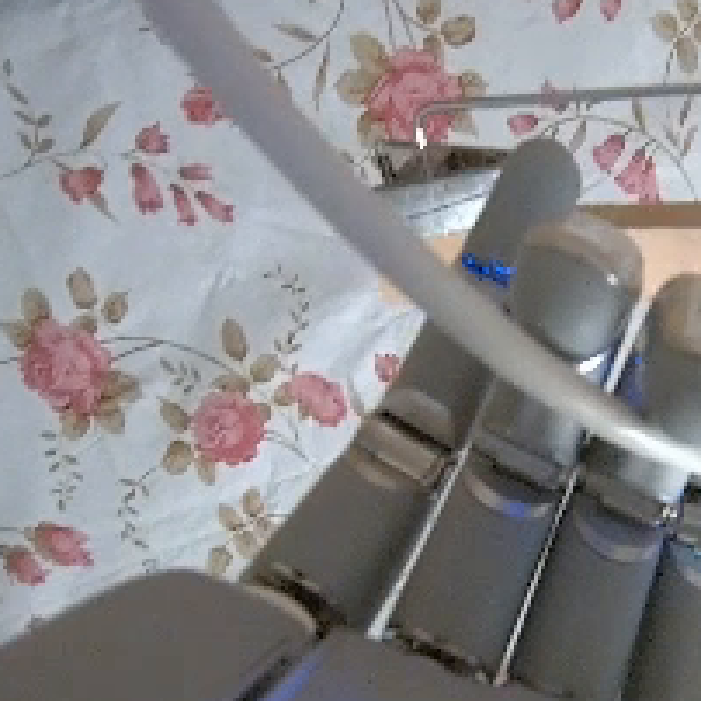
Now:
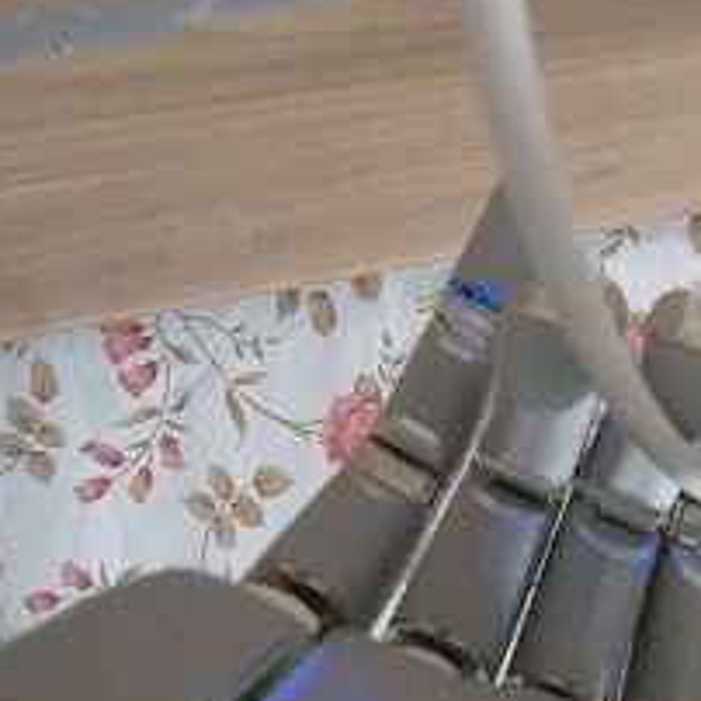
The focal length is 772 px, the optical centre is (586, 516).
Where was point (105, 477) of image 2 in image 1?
out of view
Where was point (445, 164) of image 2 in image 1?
out of view
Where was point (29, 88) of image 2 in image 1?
out of view
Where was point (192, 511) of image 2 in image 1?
out of view
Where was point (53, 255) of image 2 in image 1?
out of view
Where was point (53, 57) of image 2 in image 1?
out of view
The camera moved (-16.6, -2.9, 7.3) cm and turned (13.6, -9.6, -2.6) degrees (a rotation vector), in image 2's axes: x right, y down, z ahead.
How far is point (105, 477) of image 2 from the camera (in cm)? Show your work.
Same point in image 1: out of view, so can't triangulate
Depth by eye ≈ 50.4 cm
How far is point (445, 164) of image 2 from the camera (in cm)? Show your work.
Same point in image 1: out of view, so can't triangulate
Depth by eye ≈ 35.1 cm
